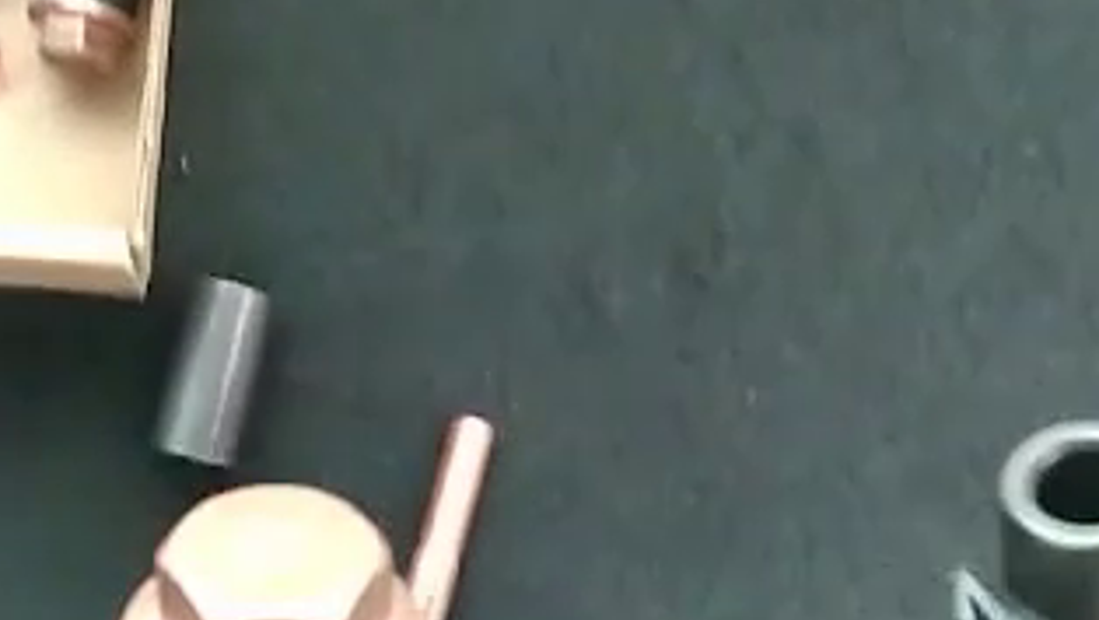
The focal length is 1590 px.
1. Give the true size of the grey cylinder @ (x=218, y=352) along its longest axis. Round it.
Around 4 centimetres
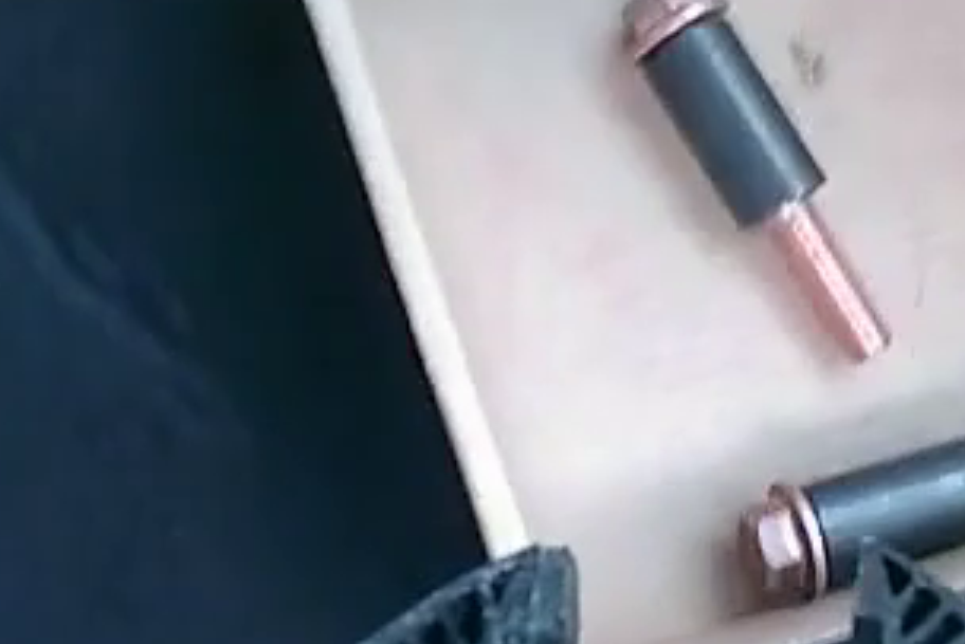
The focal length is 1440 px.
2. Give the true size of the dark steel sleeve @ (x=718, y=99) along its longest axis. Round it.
Around 4 centimetres
